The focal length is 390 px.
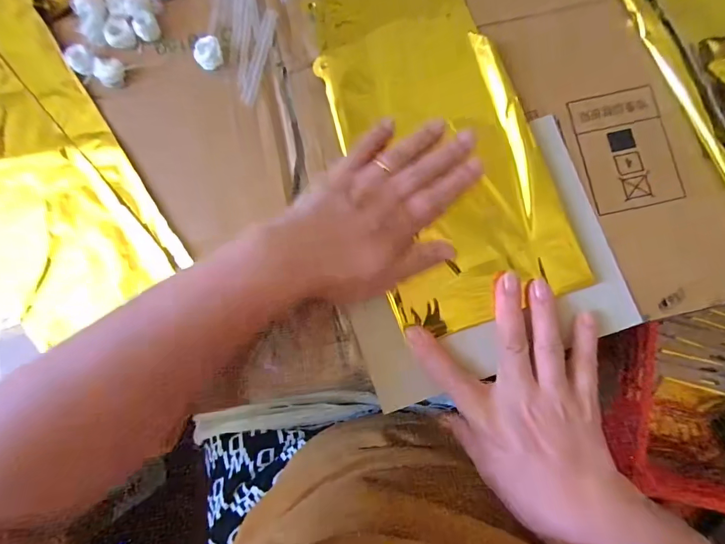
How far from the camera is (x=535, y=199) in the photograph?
11.45 inches

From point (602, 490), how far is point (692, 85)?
0.964 ft

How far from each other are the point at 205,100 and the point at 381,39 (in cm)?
14.8

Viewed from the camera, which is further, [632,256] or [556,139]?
[632,256]

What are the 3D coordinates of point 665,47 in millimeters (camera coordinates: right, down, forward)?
(230, -170, 298)

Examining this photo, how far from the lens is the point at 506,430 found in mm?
249

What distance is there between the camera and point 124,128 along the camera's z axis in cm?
31.0

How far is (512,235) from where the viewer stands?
0.286 m

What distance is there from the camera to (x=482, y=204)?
0.290 meters

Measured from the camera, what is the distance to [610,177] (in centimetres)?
29.2

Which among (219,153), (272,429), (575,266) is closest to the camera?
(575,266)

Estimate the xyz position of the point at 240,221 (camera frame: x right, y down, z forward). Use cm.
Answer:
(-9.3, -3.8, 30.0)

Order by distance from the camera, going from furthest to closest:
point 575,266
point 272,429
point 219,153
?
point 272,429, point 219,153, point 575,266

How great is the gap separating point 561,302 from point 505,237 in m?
0.059

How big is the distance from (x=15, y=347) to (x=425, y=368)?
0.322 m

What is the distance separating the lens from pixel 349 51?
305 mm

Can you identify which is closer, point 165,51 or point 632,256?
point 165,51

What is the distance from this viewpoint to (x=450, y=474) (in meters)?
0.310

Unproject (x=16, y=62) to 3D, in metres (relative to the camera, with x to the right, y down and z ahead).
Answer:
(-0.287, -0.174, 0.325)

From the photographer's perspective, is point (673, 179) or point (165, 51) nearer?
point (673, 179)

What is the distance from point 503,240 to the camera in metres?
0.287

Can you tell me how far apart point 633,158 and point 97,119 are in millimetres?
414

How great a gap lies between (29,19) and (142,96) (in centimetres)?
13.2
